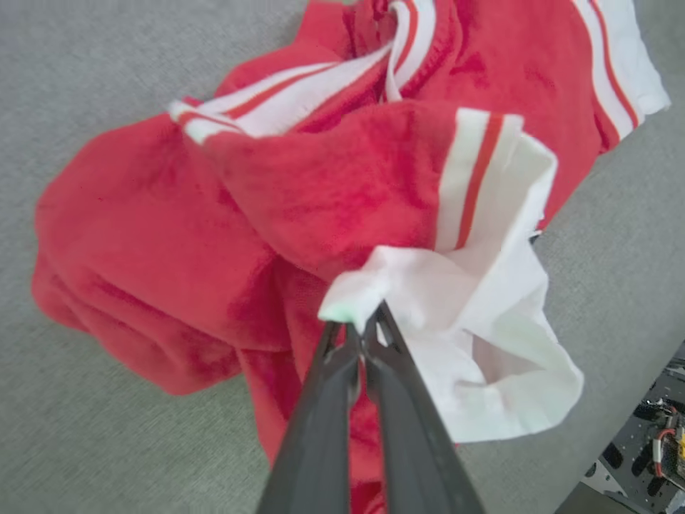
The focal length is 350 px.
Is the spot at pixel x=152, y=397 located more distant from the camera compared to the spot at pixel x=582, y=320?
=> no
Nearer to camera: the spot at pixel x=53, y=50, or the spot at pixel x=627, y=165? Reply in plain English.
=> That's the spot at pixel x=53, y=50.
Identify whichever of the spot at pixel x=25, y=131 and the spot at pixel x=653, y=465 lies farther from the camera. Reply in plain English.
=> The spot at pixel x=653, y=465.
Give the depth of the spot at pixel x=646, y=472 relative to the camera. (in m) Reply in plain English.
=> It's 0.491 metres away.
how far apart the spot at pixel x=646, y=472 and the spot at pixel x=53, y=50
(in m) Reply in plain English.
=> 0.806 metres or so.
